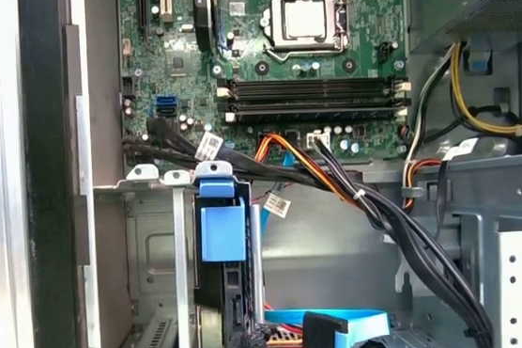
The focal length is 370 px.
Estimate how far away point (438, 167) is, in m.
0.273
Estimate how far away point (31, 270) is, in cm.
16.2
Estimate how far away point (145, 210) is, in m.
0.333
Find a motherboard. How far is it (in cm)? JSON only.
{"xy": [240, 57], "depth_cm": 31.8}
